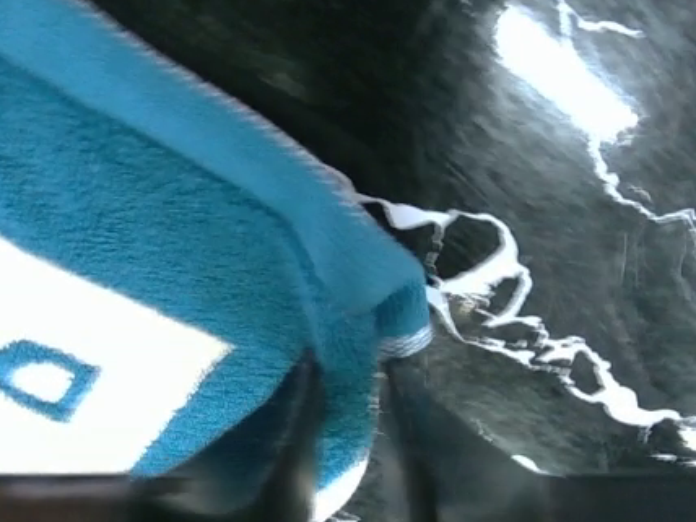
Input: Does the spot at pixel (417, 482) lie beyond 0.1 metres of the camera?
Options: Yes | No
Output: No
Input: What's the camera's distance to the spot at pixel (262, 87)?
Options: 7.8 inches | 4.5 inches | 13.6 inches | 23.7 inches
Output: 4.5 inches
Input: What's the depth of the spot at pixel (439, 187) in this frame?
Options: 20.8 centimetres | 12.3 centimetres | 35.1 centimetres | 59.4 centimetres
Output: 12.3 centimetres
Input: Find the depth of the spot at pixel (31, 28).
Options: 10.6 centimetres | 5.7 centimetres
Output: 10.6 centimetres
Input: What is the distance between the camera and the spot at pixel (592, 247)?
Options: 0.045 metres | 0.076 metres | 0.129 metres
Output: 0.129 metres
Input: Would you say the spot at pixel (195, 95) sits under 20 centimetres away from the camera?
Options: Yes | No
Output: Yes
